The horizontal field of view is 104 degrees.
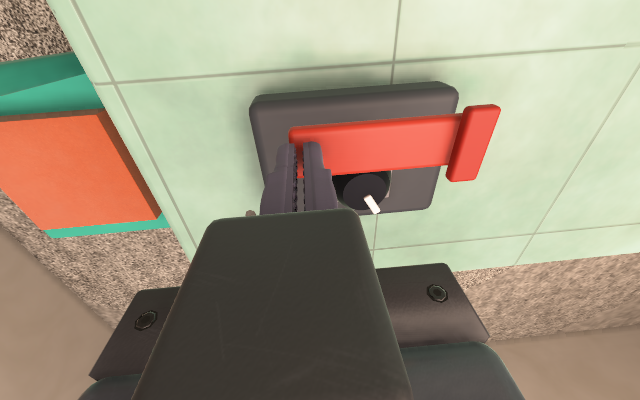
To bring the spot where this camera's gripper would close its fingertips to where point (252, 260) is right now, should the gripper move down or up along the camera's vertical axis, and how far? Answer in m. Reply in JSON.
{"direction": "down", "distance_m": 0.040}

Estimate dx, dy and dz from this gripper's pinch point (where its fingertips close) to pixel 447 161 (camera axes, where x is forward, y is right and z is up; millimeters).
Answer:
(13, 104, -3)

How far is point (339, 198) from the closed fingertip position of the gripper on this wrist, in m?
0.103

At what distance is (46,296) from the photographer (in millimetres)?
1418

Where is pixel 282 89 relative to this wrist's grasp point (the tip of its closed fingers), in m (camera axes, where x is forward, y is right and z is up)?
(0.116, -0.029, 0.094)

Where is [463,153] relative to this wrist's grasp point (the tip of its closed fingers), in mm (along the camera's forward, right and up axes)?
(-2, 107, 0)

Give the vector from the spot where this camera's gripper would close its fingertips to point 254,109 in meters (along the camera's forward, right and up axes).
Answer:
(0.081, -0.051, 0.059)

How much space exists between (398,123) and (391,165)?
29mm

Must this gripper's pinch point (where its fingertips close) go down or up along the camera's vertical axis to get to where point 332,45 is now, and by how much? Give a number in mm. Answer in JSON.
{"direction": "up", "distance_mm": 131}

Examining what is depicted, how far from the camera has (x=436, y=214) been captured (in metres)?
0.413

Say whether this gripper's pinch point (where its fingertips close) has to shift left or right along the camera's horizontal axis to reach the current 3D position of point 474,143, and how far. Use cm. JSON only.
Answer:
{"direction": "right", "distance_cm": 11.2}

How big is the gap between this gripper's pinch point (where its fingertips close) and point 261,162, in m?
0.128

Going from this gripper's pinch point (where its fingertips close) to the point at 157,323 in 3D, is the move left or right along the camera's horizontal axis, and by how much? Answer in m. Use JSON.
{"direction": "left", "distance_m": 0.023}

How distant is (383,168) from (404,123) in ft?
0.108

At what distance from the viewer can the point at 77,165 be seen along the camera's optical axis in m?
0.562

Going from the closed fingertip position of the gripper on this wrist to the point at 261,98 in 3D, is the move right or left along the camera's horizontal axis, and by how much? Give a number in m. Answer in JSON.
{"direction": "left", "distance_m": 0.047}

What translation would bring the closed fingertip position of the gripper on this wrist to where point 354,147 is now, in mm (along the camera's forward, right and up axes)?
(0, 36, 5)

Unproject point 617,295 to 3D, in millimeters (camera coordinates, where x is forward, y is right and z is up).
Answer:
(2175, 2589, -831)

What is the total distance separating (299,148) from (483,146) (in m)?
0.119

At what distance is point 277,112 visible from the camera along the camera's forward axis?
248 millimetres
